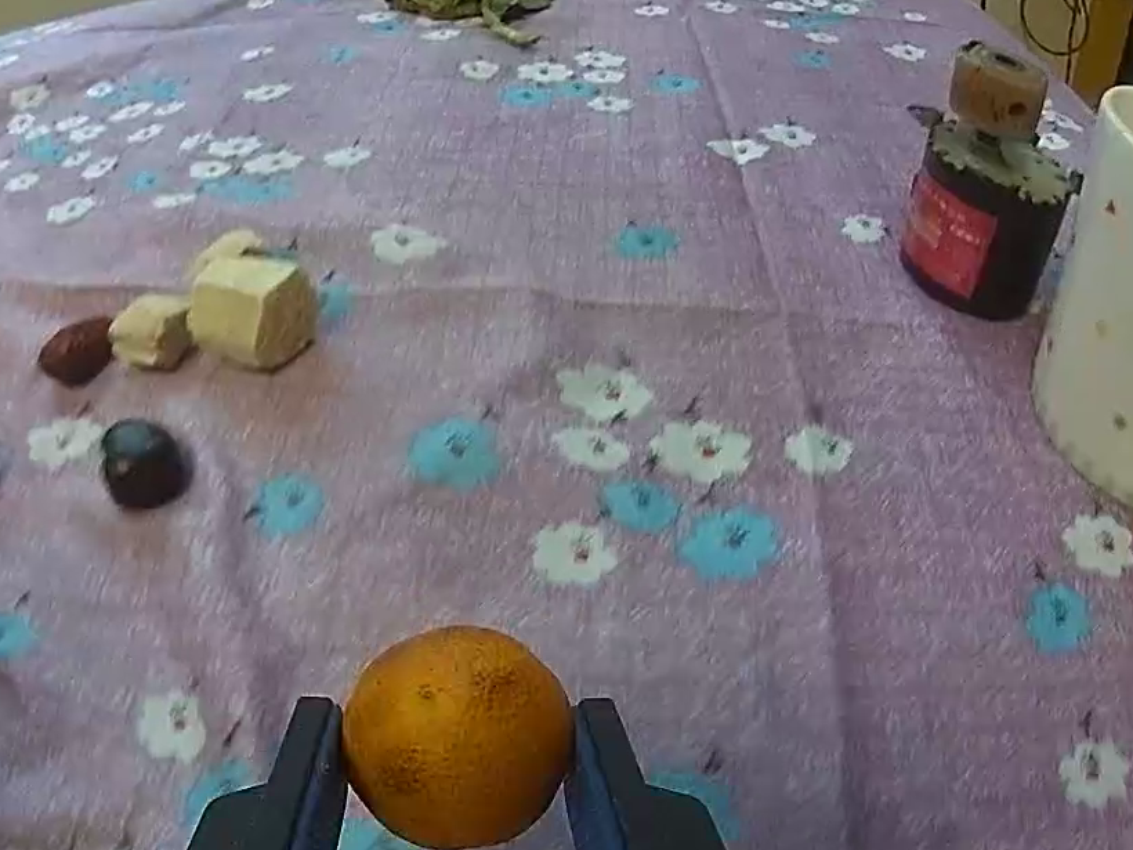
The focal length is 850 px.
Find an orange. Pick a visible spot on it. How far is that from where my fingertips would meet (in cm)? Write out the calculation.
Where the fingertips would meet: at (452, 736), depth ~ 12.9 cm
Orange: at (455, 718), depth ~ 10.1 cm
Ahead = object depth - fingertip depth = 10.1 - 12.9 = -2.8 cm
Right of the fingertips ~ 0.0 cm
Down from the fingertips ~ -1.0 cm
Straight-line distance = sqrt(ahead**2 + right**2 + down**2) = sqrt((-2.8)**2 + 0.0**2 + (-1.0)**2) = 3.0 cm
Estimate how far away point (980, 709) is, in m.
0.17
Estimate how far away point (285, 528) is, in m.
0.22
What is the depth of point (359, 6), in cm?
50.7
